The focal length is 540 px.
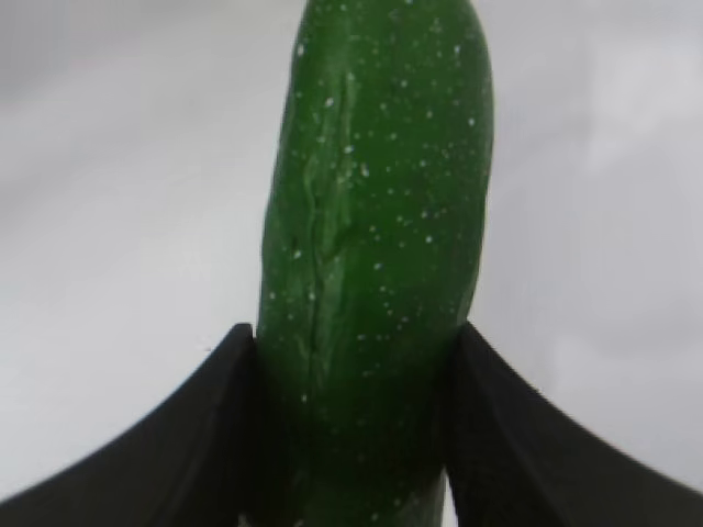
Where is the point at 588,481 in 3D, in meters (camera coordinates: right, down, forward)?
(0.027, 0.028, 0.064)

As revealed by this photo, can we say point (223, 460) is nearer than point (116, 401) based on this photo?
Yes

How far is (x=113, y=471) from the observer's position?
0.068 m

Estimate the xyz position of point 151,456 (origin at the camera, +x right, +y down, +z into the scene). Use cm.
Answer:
(-2.7, 2.8, 7.1)

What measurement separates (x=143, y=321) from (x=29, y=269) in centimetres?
3.7

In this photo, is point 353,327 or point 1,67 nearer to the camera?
point 353,327

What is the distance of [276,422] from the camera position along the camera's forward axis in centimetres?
9.8

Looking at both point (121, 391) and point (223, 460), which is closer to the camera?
point (223, 460)

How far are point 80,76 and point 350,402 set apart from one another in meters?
0.133

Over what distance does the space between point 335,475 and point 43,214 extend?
0.408ft

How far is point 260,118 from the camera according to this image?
0.167m

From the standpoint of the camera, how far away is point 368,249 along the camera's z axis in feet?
0.286

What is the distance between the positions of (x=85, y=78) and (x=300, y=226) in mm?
112

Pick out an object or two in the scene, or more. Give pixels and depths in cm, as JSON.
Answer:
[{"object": "long glossy dark green cucumber", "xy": [374, 253], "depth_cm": 8.7}]

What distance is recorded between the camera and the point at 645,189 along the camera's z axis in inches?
6.89

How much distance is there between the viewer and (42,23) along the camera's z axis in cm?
16.1

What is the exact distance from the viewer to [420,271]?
0.091 meters

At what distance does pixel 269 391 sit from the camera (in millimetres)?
99
